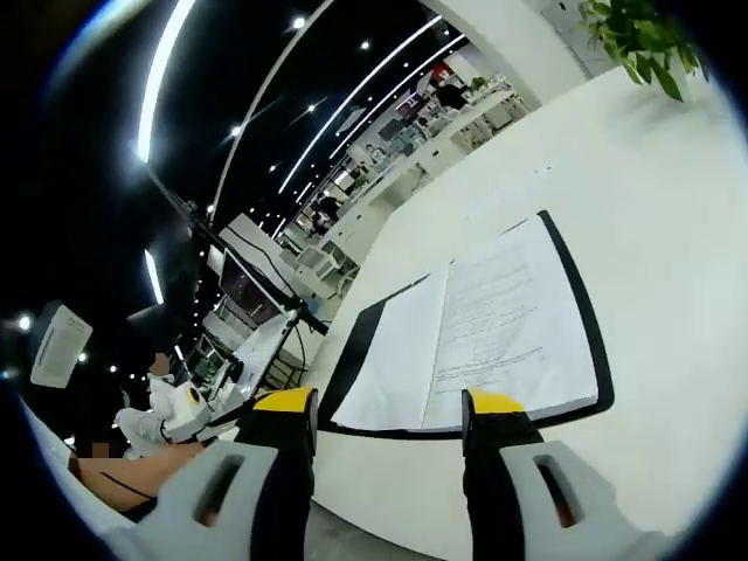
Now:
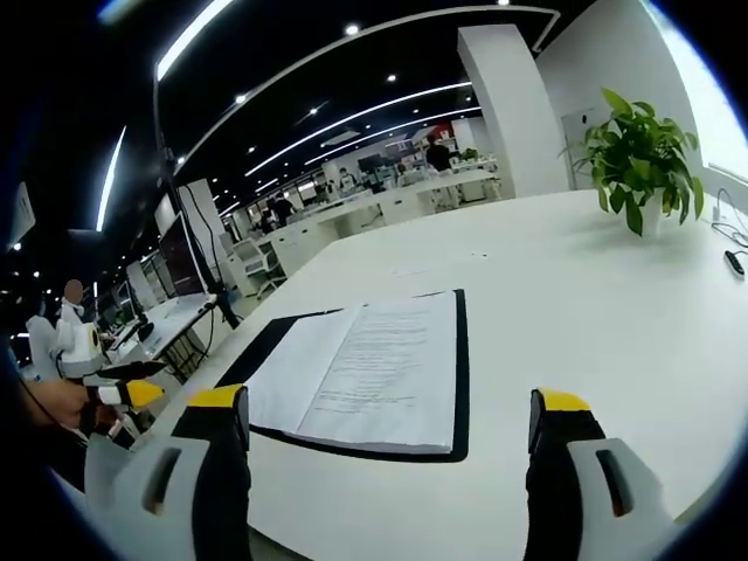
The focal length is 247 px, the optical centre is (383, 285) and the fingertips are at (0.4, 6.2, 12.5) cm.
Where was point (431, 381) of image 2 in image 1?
[554, 323]
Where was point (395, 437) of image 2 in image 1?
[537, 401]
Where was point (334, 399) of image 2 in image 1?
[455, 376]
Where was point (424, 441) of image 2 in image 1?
[570, 396]
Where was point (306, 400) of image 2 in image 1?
[424, 386]
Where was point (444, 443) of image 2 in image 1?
[591, 392]
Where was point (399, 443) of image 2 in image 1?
[542, 407]
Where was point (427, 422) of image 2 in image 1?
[566, 372]
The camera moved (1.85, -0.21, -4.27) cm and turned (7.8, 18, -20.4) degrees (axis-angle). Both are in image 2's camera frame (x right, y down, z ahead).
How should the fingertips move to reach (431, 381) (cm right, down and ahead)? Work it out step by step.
Same point in image 1: (554, 323)
Lens distortion: too large to triangulate
Depth by eye ≈ 27.3 cm
Right of the camera ≈ 5.6 cm
Down from the camera ≈ 11.3 cm
From the fingertips = (right, down, depth) - fingertips = (5.6, 11.3, 27.3) - (0.4, 6.2, 12.5) = (5.2, 5.1, 14.8) cm
Between the fingers? no
